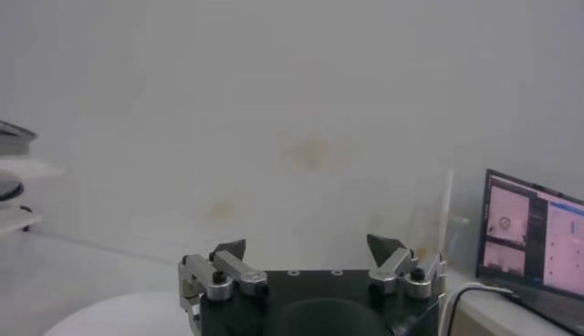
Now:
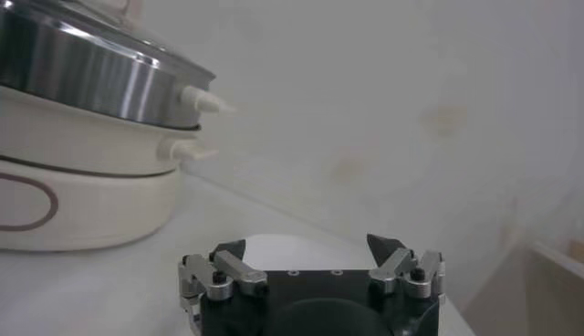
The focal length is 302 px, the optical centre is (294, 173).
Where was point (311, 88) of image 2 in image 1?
[176, 132]
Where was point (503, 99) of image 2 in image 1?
[352, 132]
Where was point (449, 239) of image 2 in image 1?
[326, 261]
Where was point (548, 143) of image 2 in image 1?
[393, 166]
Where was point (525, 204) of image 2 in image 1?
[383, 220]
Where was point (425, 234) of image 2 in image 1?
[305, 260]
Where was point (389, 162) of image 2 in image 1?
[261, 197]
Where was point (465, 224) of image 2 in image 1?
[338, 245]
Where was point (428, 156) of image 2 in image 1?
[297, 188]
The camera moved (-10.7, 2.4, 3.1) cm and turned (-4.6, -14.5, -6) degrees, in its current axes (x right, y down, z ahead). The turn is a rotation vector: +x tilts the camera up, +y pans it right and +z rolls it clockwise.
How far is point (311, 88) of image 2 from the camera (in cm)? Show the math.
Same point in image 1: (176, 132)
Lens distortion: small
Corrected for the turn = (176, 132) rotated by (4.6, 14.5, 6) degrees = (262, 102)
Disparity in x = 262 - 311 = -49 px
Pixels from centre = 262 - 294 = -32 px
Depth = (focal length * move right - pixels from centre * move ahead) / disparity = (302 * (-10.7) - (-32) * 3.1) / (-49) = (-3231.4 - (-99.2)) / (-49) = -3132.2 / (-49) = 63.9 cm
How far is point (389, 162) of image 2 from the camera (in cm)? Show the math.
Same point in image 1: (261, 197)
Lens distortion: small
Corrected for the turn = (261, 197) rotated by (4.6, 14.5, 6) degrees = (337, 173)
Disparity in x = 337 - 389 = -52 px
Pixels from centre = 337 - 294 = 43 px
Depth = (focal length * move right - pixels from centre * move ahead) / disparity = (302 * (-10.7) - 43 * 3.1) / (-52) = (-3231.4 - 133.3) / (-52) = -3364.7 / (-52) = 64.7 cm
